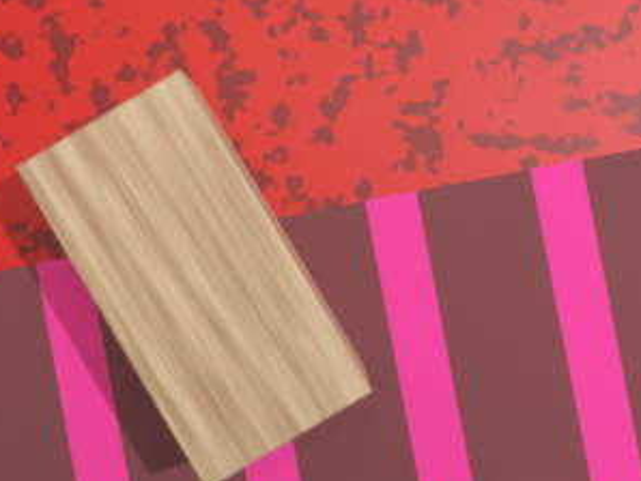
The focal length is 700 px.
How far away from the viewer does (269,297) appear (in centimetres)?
13.7

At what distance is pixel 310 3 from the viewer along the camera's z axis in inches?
6.25

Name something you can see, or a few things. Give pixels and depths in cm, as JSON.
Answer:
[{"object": "block", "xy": [196, 278], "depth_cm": 13.6}]

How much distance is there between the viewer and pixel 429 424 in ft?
0.53

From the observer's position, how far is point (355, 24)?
0.522 feet

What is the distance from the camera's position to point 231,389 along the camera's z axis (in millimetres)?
137

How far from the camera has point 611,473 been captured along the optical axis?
163 millimetres
